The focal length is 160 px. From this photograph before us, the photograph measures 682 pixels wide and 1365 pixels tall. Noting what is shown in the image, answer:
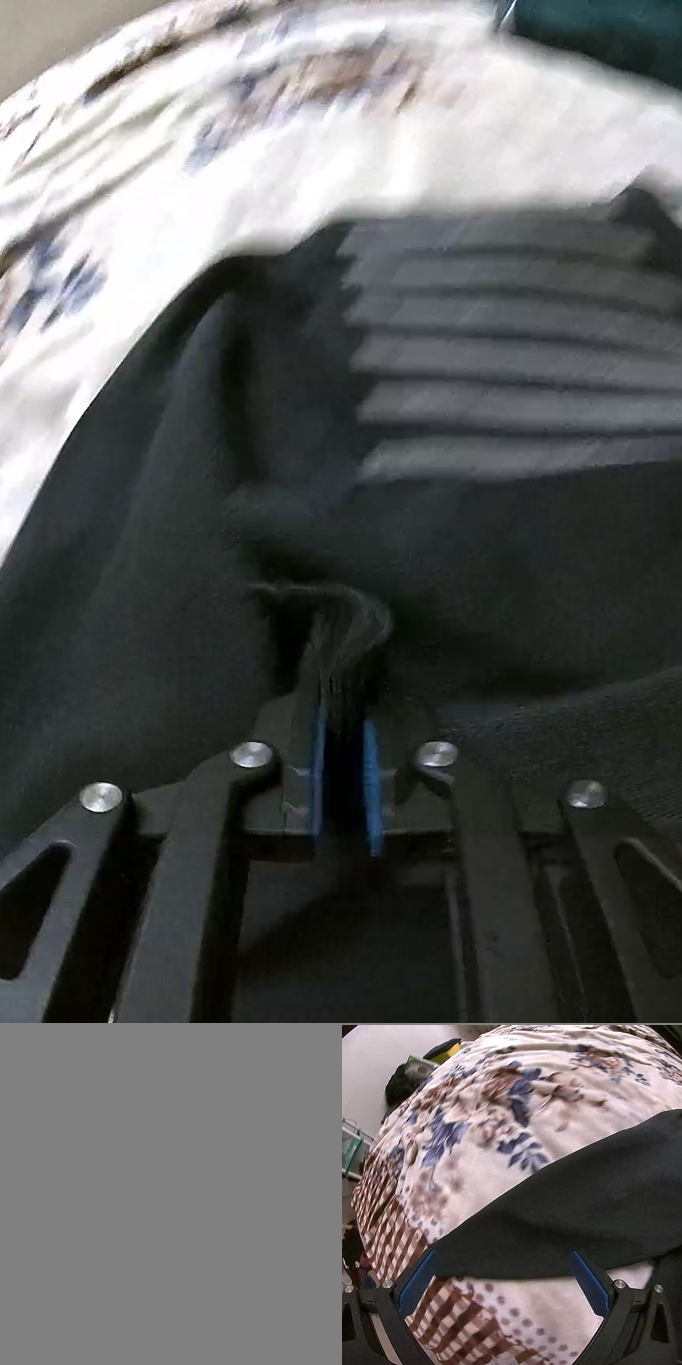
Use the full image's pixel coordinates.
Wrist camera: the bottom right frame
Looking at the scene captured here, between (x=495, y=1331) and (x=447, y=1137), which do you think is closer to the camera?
(x=495, y=1331)

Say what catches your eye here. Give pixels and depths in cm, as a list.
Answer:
- dark garment (592, 1203): 13.5 cm

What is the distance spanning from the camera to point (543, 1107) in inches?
7.81

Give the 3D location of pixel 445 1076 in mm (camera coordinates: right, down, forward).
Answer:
(-175, -331, 325)

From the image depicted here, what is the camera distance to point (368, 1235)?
0.23 m

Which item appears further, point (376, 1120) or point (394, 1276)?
point (376, 1120)

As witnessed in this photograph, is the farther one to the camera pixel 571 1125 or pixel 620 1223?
pixel 571 1125

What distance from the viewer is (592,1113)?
0.18 metres

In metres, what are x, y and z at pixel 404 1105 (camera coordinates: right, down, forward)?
(-0.331, -0.291, 0.363)

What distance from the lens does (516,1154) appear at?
0.615 ft

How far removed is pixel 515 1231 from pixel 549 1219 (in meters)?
0.03

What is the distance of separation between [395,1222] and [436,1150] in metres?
0.14

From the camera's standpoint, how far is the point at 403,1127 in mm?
297

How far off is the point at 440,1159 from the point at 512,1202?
0.14 meters

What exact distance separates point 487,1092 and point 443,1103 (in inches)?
4.10

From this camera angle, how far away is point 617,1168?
0.455 feet

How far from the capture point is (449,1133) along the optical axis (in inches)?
9.06

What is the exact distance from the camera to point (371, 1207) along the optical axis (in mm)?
260
